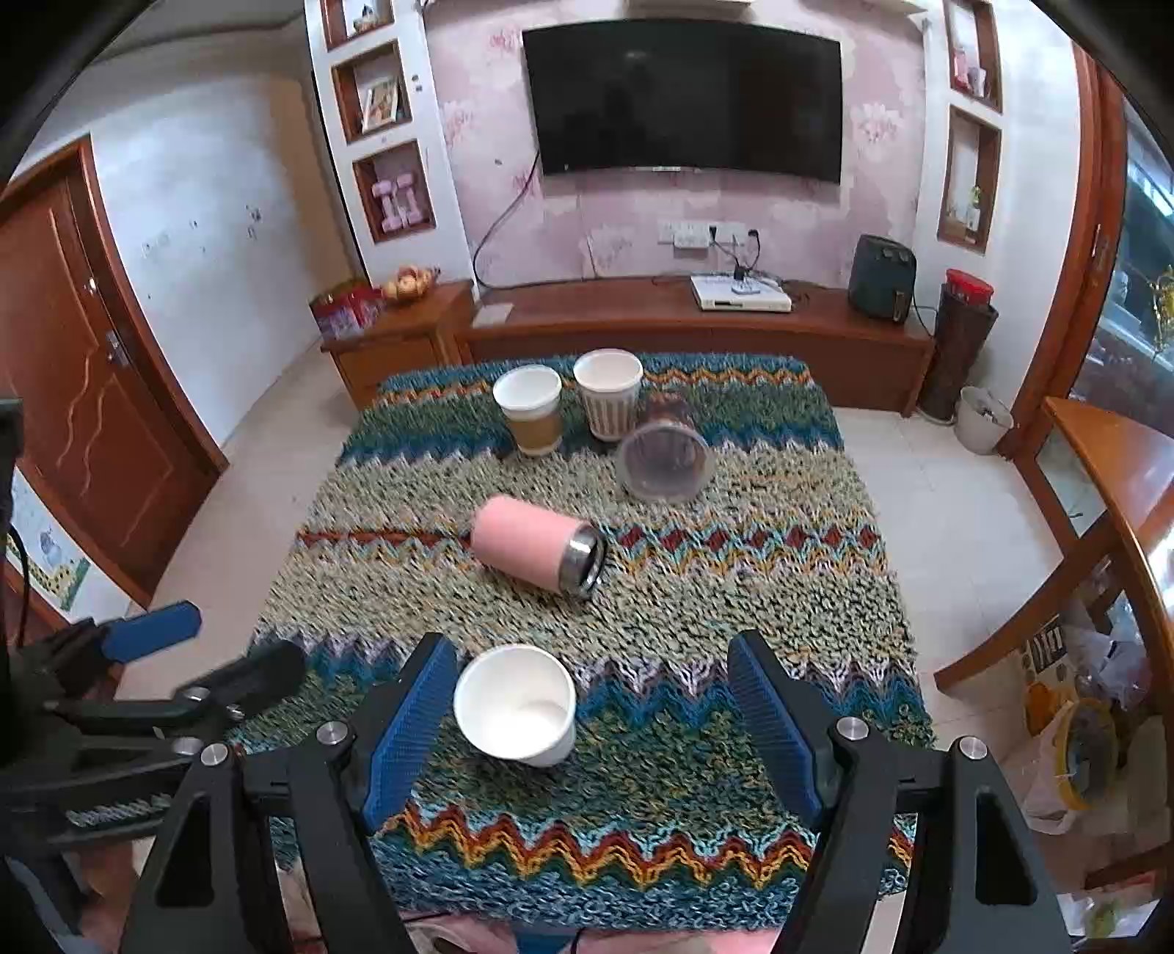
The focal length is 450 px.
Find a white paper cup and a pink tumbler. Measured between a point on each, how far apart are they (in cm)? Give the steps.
White paper cup: pixel (609, 376), depth ≈ 45.7 cm
Pink tumbler: pixel (544, 548), depth ≈ 35.3 cm
Offset across the image ≈ 18.1 cm
Depth offset = 45.7 − 35.3 = 10.4 cm
Total distance = √(offset across the image² + depth offset²) = √(18.1² + 10.4²) = 20.9 cm
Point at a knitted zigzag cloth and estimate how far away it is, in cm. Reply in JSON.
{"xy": [662, 823], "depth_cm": 26.0}
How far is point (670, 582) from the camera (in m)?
0.386
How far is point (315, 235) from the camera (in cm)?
214.8
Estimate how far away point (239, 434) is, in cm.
183.6
